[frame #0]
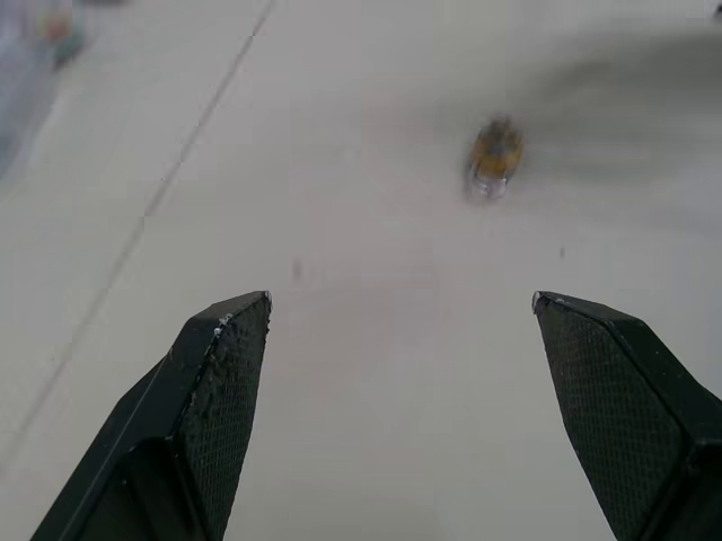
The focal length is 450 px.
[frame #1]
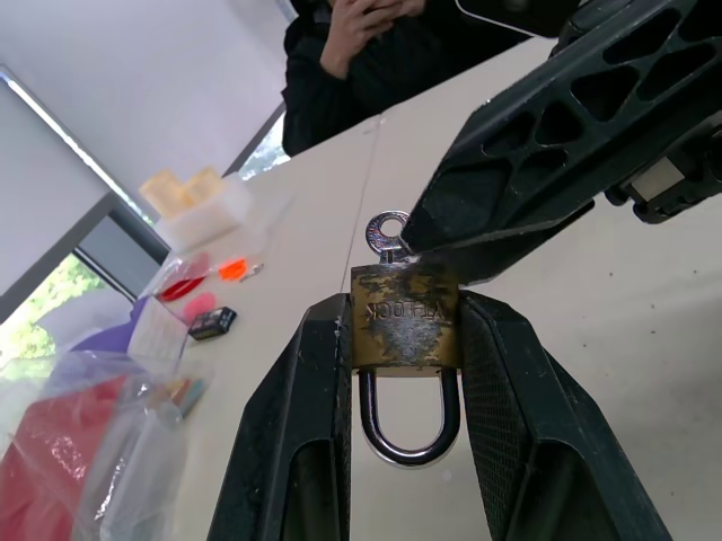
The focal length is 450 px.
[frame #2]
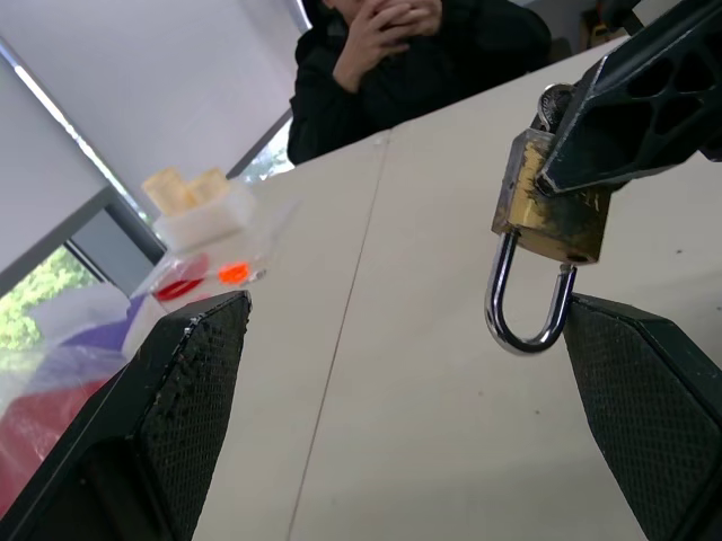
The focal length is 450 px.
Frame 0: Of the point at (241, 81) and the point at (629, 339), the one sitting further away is the point at (241, 81).
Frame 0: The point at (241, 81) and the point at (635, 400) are 11.0 inches apart.
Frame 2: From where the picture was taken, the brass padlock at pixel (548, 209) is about 3.7 inches away.
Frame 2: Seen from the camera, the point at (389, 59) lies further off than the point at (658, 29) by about 30.2 inches.
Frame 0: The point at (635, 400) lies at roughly 2.6 inches from the camera.
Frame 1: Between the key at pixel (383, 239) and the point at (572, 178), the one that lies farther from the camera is the key at pixel (383, 239).
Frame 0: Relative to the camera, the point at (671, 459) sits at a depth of 2.3 inches.
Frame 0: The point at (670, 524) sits 2.4 inches from the camera.
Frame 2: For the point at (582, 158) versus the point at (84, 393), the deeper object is the point at (84, 393).
